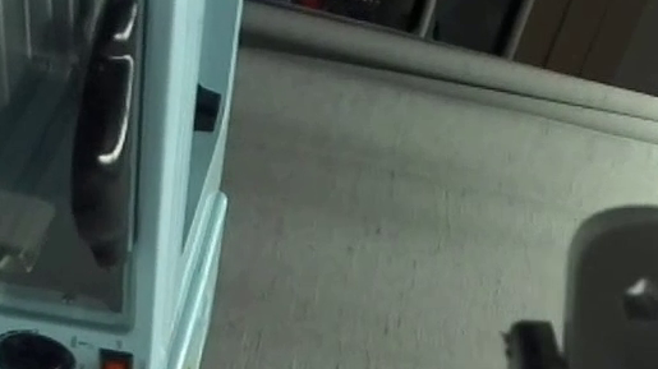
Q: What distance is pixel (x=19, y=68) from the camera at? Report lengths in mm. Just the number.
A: 531
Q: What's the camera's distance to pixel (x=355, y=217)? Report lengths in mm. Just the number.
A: 1883
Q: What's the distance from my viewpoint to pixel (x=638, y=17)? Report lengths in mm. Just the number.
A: 3287
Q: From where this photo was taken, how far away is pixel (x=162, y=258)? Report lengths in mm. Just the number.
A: 456
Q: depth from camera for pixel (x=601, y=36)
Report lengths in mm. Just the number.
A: 3329
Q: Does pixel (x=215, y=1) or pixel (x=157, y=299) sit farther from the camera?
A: pixel (x=215, y=1)
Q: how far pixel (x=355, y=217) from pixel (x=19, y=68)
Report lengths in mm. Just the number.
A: 1376
